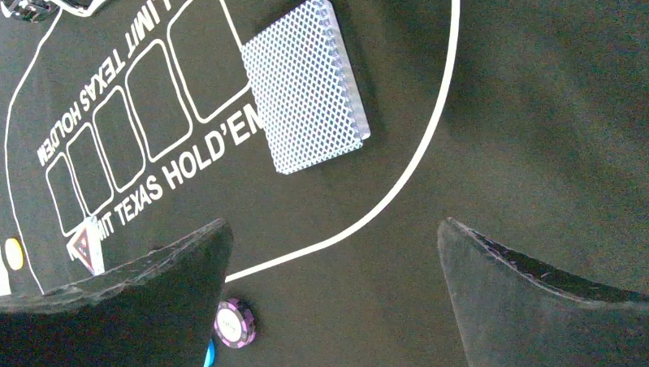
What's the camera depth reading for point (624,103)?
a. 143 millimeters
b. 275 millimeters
a. 143 millimeters
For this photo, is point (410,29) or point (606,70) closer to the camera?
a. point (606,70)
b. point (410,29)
a. point (606,70)
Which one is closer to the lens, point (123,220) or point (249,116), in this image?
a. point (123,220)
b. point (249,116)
b. point (249,116)
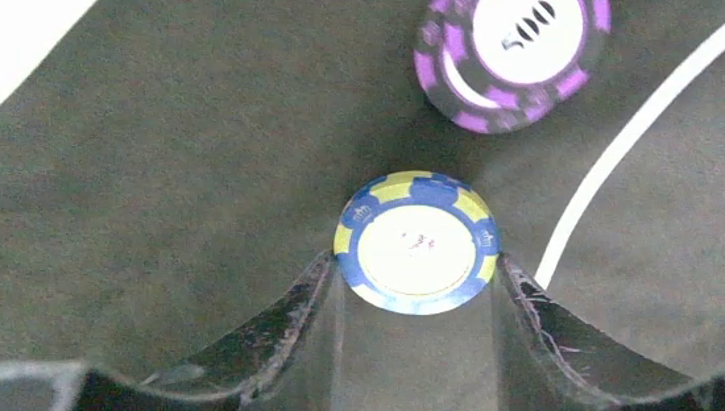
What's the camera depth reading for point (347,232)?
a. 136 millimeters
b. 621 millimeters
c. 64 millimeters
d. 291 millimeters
a. 136 millimeters
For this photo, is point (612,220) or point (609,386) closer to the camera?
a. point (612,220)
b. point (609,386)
b. point (609,386)
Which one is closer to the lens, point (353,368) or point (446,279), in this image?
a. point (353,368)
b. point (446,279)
b. point (446,279)
